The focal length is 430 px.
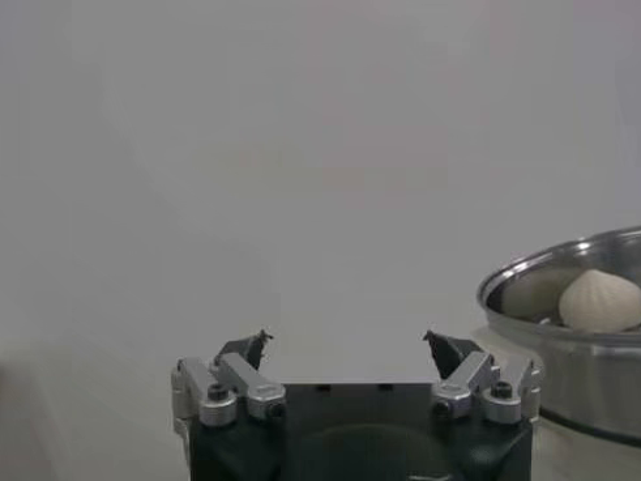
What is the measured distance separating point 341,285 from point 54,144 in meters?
0.463

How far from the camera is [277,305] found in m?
0.650

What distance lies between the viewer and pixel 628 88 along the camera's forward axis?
2.046 ft

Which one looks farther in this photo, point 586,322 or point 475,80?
point 475,80

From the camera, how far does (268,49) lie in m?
0.607

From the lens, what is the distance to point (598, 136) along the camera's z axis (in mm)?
630

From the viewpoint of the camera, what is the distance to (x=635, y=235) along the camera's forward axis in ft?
1.457

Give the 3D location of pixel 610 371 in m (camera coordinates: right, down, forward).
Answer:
(0.180, 0.081, 0.261)

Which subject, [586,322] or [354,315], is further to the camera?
[354,315]

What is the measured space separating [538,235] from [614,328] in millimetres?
265

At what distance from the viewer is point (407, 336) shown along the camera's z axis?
659 mm

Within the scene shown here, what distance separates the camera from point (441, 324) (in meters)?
0.657

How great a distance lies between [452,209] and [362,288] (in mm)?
178

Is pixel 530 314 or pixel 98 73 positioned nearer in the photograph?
pixel 530 314

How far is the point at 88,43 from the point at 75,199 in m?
0.219

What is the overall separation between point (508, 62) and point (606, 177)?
0.747ft

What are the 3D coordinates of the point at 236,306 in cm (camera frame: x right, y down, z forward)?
(-12.6, 9.9, 64.9)

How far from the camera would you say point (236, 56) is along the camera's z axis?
607 mm

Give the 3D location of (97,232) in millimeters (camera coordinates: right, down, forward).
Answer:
(-328, -12, 632)

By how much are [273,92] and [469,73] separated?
283 mm

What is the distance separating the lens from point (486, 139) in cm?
62.5
